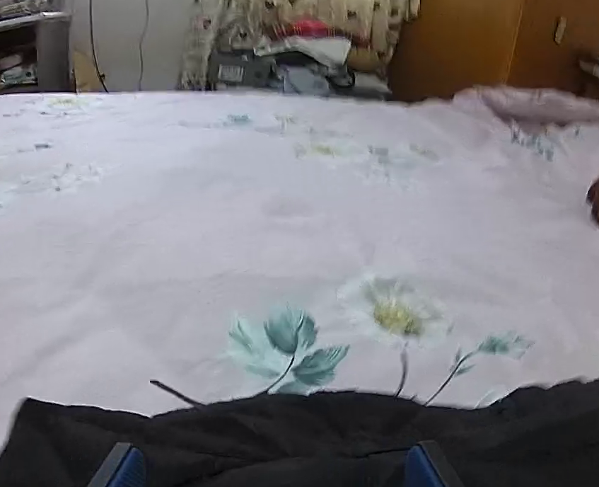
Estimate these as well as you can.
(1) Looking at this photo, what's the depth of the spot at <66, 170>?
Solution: The spot at <66, 170> sits about 51.6 cm away.
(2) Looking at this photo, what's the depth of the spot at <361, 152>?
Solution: The spot at <361, 152> sits about 74.3 cm away.
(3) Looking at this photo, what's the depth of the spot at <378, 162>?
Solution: The spot at <378, 162> sits about 71.8 cm away.
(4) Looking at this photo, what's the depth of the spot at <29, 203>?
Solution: The spot at <29, 203> sits about 42.8 cm away.
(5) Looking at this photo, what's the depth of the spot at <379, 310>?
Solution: The spot at <379, 310> sits about 37.8 cm away.
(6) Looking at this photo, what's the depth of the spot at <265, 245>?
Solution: The spot at <265, 245> sits about 43.4 cm away.
